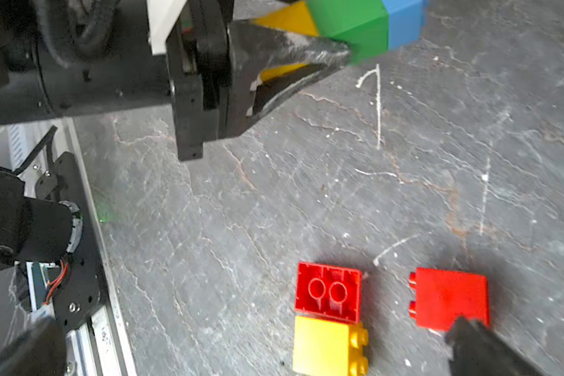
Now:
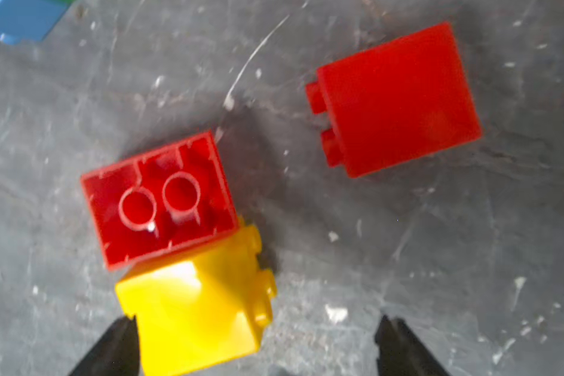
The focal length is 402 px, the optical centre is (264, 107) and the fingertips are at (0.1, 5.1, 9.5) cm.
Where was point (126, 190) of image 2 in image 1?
[314, 278]
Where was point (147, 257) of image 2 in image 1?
[312, 313]
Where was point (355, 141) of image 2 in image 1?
[432, 316]
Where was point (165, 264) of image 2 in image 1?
[319, 320]
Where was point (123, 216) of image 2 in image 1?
[309, 289]
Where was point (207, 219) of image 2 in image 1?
[344, 311]
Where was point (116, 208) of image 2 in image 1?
[307, 283]
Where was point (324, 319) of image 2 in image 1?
out of view
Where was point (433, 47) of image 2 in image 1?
[475, 284]
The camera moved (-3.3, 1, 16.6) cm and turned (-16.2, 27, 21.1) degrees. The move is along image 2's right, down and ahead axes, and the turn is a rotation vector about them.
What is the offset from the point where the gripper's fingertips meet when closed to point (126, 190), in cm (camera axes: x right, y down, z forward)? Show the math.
Match in image 1: (314, 278)
Lens distortion: small, but non-square pixels can throw off triangulation
Depth ≈ 13.4 cm
Right of the camera ≈ -4.6 cm
Down from the camera ≈ 2.6 cm
From the fingertips = (right, down, depth) − fingertips = (-4.6, 2.6, 13.4) − (0.1, 5.1, 9.5) = (-4.7, -2.5, 3.9) cm
Between the fingers? no
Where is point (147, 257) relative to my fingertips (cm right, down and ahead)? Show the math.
Match in image 1: (312, 313)
Lens distortion: small, but non-square pixels can throw off triangulation
Depth ≈ 13.3 cm
Right of the camera ≈ -3.8 cm
Down from the camera ≈ 4.6 cm
From the fingertips = (right, down, depth) − fingertips = (-3.8, 4.6, 13.3) − (0.1, 5.1, 9.5) = (-3.9, -0.5, 3.8) cm
Between the fingers? no
